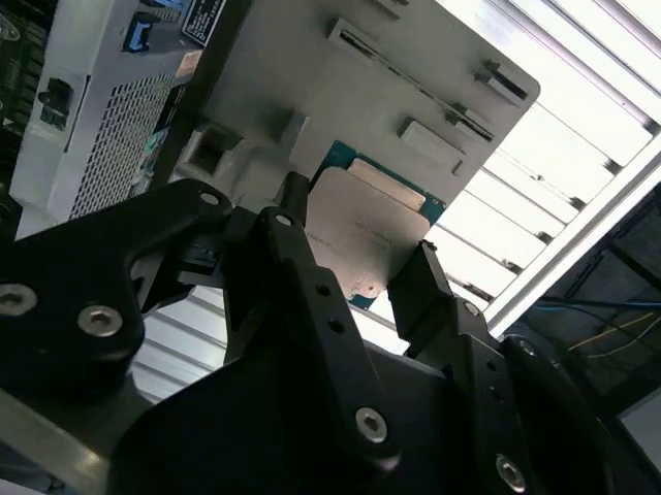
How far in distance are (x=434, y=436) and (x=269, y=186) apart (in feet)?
0.969

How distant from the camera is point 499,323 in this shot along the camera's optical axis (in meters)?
0.422

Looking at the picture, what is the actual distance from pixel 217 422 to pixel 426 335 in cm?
7.6

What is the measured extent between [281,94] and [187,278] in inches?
9.70

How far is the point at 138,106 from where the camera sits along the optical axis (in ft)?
0.760

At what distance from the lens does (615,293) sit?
136.5cm

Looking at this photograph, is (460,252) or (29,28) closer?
(29,28)

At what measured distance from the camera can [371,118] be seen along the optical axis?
0.322m

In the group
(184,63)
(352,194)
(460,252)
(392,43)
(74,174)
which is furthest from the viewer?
(460,252)

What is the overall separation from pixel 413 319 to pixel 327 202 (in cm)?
4.7

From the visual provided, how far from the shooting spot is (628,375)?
1.546m

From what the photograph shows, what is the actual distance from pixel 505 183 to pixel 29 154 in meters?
0.335

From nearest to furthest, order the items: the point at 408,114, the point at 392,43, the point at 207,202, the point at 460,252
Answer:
the point at 207,202 < the point at 392,43 < the point at 408,114 < the point at 460,252

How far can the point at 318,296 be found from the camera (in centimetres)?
8.3

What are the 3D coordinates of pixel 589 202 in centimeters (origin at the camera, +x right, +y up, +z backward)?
(23.2, 3.8, -36.1)

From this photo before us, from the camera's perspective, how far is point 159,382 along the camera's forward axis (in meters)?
0.466

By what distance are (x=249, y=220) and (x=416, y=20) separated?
0.248m

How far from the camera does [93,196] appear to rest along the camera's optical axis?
9.22 inches

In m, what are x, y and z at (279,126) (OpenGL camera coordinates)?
(-0.039, 0.095, -0.325)

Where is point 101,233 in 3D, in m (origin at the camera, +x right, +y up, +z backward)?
(-0.044, 0.002, -0.078)

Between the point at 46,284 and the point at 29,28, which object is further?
the point at 29,28

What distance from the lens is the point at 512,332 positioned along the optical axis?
4.730 feet

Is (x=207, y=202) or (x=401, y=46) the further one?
(x=401, y=46)
